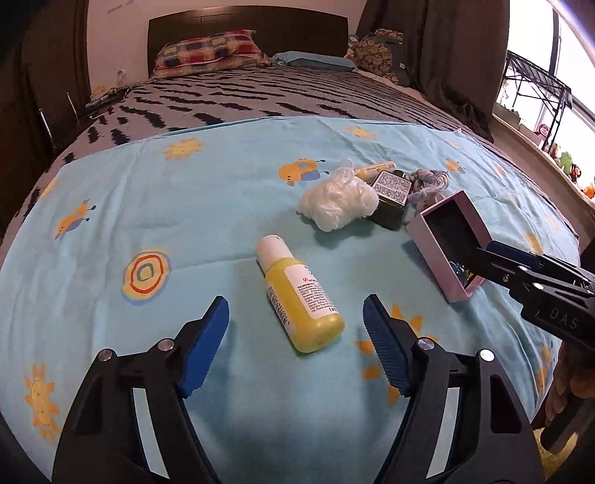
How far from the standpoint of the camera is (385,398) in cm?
10.3

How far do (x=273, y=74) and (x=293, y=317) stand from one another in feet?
3.36

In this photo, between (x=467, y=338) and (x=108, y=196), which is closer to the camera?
(x=467, y=338)

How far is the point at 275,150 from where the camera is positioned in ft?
0.92

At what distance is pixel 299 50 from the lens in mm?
1235

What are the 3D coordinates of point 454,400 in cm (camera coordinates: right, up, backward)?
(10.3, -10.5, -9.6)

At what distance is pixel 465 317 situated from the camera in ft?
0.45

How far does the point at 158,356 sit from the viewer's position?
60 millimetres

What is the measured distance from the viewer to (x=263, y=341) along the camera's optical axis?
0.12 meters

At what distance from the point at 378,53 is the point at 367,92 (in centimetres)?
87.1

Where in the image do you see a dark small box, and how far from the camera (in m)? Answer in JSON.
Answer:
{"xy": [390, 197], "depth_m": 0.193}

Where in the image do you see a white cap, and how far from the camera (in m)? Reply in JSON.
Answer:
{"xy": [273, 251], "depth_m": 0.150}

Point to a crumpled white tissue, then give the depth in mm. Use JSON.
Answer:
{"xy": [336, 203], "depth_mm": 172}

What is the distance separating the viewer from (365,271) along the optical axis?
0.17 metres

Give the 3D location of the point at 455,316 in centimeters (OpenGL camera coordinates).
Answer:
(12.1, -5.9, -14.0)

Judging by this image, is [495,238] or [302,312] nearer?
[302,312]

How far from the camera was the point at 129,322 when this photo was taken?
0.380 ft

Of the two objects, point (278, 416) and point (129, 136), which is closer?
point (278, 416)

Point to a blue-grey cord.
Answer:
(427, 181)

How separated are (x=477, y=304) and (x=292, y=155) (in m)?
0.26

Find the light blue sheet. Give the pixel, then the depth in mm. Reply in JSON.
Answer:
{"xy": [148, 209], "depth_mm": 192}

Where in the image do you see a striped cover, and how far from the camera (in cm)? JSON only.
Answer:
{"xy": [278, 97], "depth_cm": 49.9}

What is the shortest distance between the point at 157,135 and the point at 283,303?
14.72 inches
